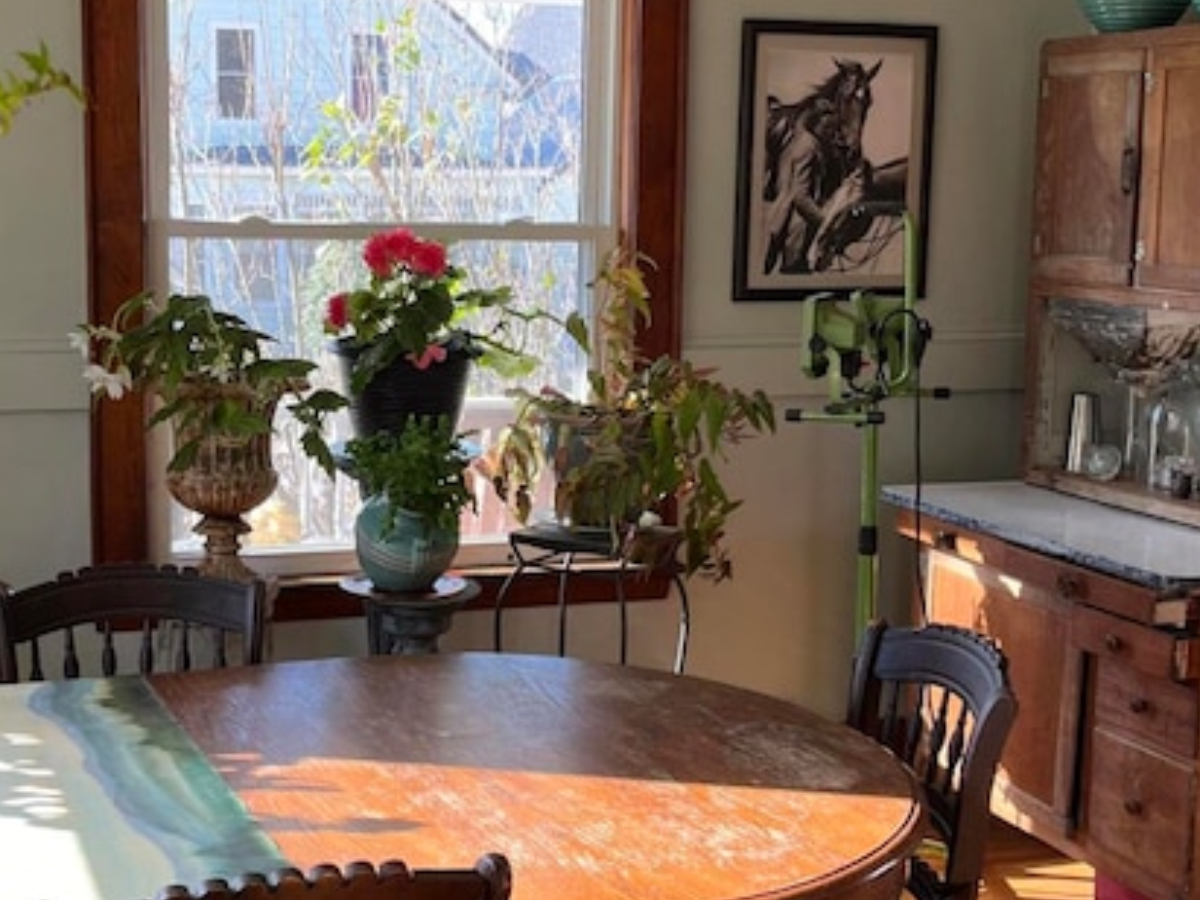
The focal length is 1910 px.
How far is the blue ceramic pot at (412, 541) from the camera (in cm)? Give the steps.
Opposite edges: (354, 542), (458, 542)
Actual size ≈ 21.8 cm
Apparent size = 458 − 354 = 104 px
Depth = focal length × actual size ÷ apparent size = 1910 × 21.8 ÷ 104 = 400.4 cm
